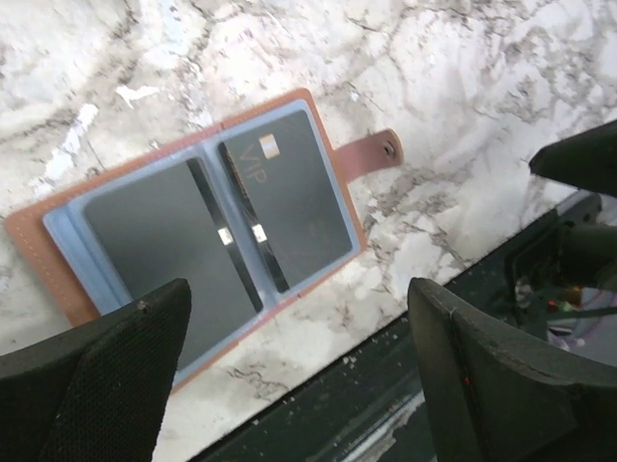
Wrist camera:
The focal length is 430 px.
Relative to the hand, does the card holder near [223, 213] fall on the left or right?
Left
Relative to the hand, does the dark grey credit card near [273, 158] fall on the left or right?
Left
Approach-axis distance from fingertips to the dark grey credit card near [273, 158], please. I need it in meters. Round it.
0.09 meters
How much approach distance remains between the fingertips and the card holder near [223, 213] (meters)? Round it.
0.06 meters
